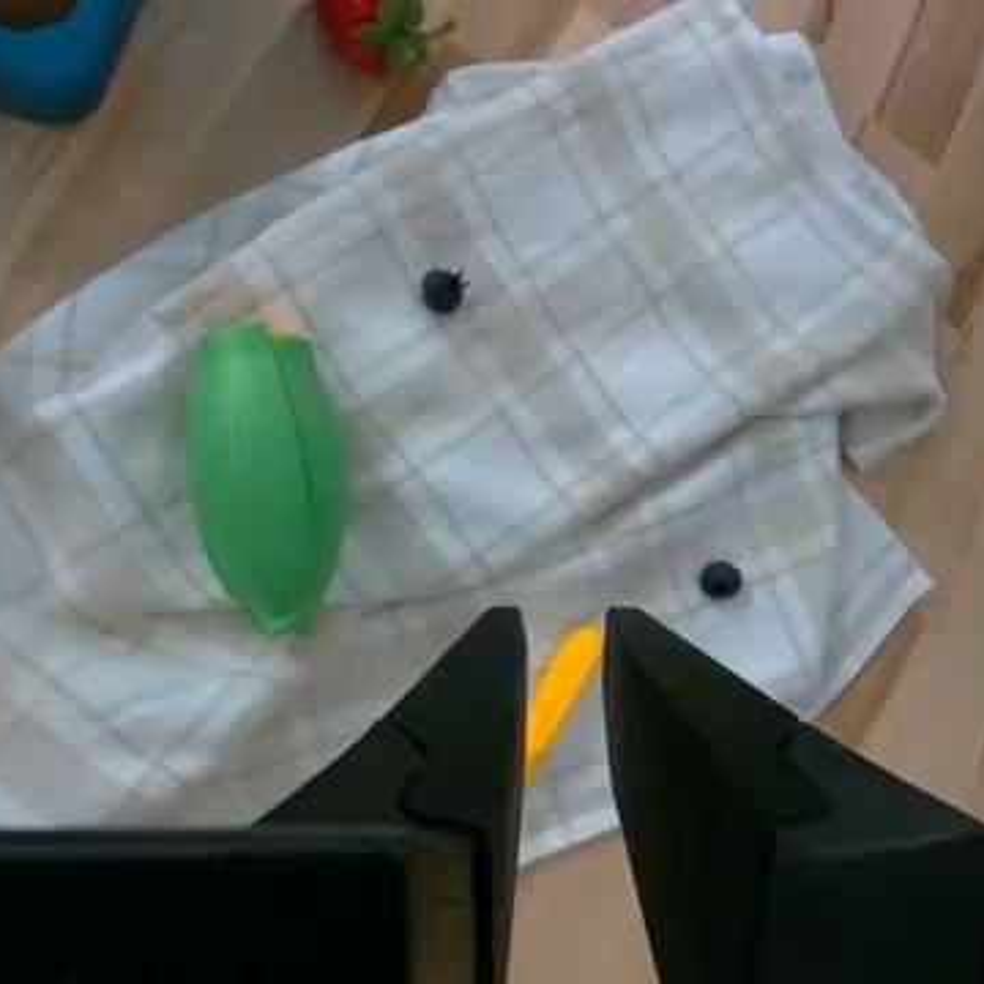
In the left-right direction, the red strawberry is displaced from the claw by two inches left.
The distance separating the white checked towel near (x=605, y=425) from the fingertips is nine inches.
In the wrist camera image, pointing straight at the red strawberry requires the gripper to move up.
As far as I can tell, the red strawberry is twelve inches from the camera.
